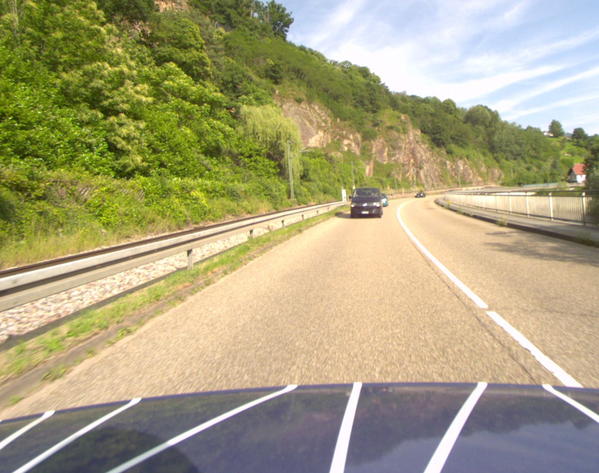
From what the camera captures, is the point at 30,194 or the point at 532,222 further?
the point at 532,222

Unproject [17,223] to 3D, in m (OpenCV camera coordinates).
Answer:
(-7.97, -0.46, 12.23)

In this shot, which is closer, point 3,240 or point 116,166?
point 3,240

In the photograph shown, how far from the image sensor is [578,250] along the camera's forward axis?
880cm

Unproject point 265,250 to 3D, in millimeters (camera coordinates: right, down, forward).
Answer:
(-835, 351, 10763)

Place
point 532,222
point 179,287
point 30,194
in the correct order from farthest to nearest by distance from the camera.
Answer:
point 532,222, point 30,194, point 179,287

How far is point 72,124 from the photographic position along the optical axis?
18.8 m

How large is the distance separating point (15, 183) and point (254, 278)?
8.68 m

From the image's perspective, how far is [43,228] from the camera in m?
13.1

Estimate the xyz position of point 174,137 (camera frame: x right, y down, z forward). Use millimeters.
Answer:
(-8500, -7071, 27264)

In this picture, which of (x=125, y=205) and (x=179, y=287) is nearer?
(x=179, y=287)

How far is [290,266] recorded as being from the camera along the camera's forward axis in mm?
8845

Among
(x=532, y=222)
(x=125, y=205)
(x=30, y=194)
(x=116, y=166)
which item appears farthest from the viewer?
(x=116, y=166)

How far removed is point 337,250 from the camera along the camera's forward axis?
1090 cm

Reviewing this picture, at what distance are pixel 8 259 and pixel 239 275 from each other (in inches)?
249

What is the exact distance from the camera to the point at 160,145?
83.7ft

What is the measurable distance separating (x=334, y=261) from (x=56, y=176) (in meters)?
13.3

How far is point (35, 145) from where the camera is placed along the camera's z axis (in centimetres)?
1599

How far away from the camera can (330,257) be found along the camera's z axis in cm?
986

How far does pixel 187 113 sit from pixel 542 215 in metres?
27.6

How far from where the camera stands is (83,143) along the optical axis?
752 inches

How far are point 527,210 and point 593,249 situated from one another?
8.16 meters

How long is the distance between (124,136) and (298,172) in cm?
3117
